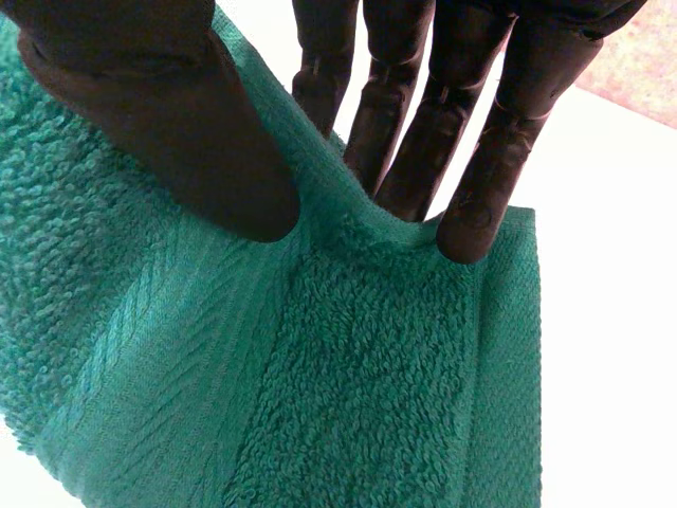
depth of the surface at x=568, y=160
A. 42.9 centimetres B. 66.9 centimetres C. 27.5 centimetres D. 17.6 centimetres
A
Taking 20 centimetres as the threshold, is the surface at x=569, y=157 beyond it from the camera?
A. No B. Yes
B
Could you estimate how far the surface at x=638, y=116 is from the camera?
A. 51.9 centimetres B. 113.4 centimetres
A
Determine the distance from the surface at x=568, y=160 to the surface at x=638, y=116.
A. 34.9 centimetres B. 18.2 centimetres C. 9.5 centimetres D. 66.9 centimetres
B
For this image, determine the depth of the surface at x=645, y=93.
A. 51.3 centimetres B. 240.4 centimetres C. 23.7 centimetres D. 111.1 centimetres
A
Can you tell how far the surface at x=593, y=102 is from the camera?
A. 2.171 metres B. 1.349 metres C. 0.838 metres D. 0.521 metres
D
